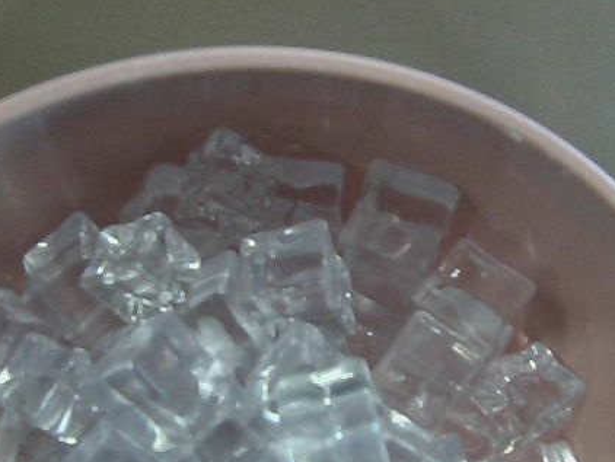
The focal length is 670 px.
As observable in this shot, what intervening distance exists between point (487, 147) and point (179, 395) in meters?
0.09

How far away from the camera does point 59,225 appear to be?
17.0 cm

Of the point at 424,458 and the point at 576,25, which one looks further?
the point at 576,25

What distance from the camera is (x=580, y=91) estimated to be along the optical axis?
0.22m

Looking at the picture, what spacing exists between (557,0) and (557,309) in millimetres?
101

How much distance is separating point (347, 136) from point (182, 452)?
0.08 m

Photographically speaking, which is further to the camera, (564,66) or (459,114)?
(564,66)

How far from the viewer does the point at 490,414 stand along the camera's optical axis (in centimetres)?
17.3

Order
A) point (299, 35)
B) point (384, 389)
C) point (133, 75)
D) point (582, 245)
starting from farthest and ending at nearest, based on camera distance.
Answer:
point (299, 35) → point (384, 389) → point (582, 245) → point (133, 75)

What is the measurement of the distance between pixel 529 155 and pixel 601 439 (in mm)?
91

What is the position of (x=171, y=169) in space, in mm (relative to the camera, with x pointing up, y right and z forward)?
(15, -33, 163)

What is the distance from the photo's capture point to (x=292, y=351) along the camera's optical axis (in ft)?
0.51

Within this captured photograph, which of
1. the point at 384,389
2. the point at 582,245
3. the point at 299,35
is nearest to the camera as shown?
the point at 582,245

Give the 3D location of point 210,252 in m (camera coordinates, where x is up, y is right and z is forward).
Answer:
(-0.005, -0.023, 0.160)

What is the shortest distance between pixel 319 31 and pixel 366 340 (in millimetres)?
96

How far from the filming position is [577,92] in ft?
0.71

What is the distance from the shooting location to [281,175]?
16.2cm

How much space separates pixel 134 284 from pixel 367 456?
6.6 centimetres

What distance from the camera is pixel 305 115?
0.14 meters

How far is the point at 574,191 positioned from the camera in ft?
0.41

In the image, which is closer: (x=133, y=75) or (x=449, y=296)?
(x=133, y=75)

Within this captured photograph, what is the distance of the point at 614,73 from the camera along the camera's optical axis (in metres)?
0.22

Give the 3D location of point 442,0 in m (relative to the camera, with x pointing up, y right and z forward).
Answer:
(0.069, 0.041, 0.207)
